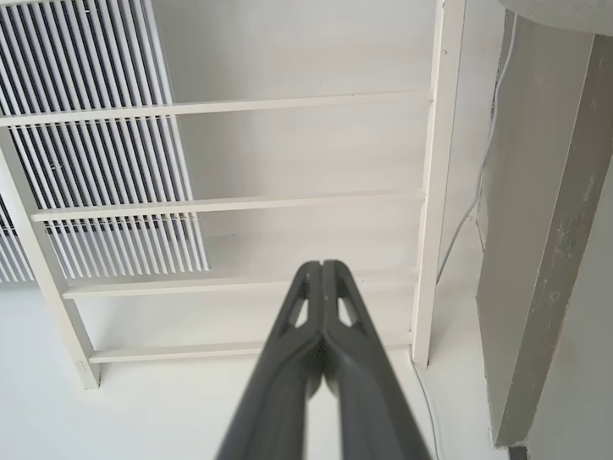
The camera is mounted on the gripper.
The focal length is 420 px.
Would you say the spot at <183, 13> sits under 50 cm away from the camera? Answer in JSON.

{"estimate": false}

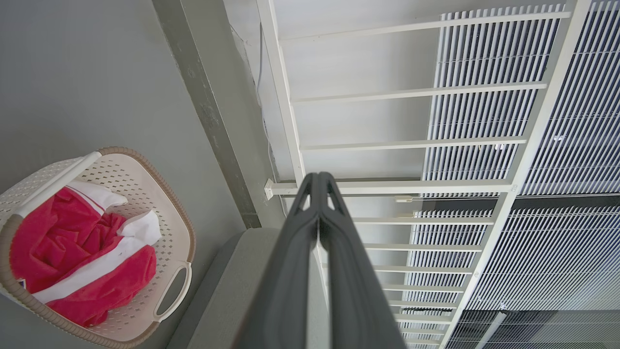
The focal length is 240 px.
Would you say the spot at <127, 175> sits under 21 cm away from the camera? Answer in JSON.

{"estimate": false}

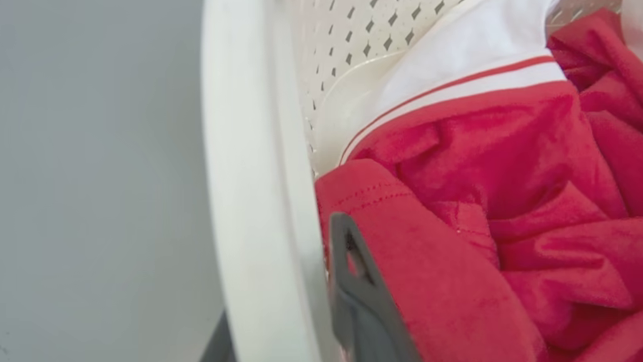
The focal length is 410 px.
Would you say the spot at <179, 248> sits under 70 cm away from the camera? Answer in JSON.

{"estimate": true}

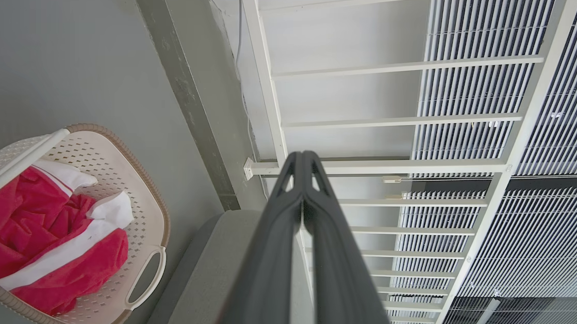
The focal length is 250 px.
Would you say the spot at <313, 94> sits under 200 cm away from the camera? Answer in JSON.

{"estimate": true}

